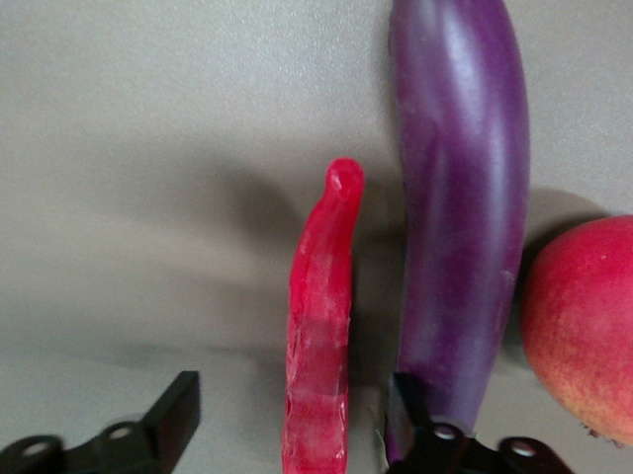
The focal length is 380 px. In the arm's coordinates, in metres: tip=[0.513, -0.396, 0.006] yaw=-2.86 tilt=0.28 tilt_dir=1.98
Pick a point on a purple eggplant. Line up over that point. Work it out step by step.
Purple eggplant: at (456, 59)
Going straight down, the gripper lands at: (295, 386)
Offset right in the image ≈ 0.051 m
Offset up in the image ≈ 0.126 m
Image right, in the arm's axes = (cos(yaw), sin(yaw)) = (cos(-2.86), sin(-2.86)) = (-0.961, -0.278)
Image up, in the arm's axes = (-sin(yaw), cos(yaw)) = (0.278, -0.961)
Move = offset right · image right + offset up · image up = 0.051 · (-0.961, -0.278) + 0.126 · (0.278, -0.961) = (-0.014, -0.135) m
Target = tip + move = (0.513, -0.396) + (-0.014, -0.135) = (0.499, -0.531) m
Distance to move = √((-0.014)² + (-0.135)²) = 0.136 m
Lined up already (within 0.02 m)? 0.136 ≥ 0.02, so no
